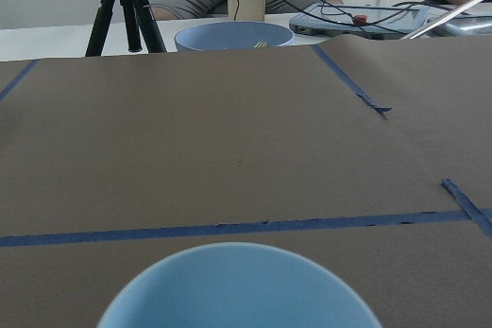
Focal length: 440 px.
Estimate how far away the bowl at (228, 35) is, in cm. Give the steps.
Physical size ≈ 19.6 cm
Edges: (174, 39), (291, 30)
Apparent size = sqrt((291 - 174)^2 + (39 - 30)^2) = 117 px
Depth = focal length * physical size / apparent size = 440 * 19.6 / 117 = 73.7 cm
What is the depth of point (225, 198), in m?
0.316
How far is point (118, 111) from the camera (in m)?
0.462
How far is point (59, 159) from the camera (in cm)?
37.7
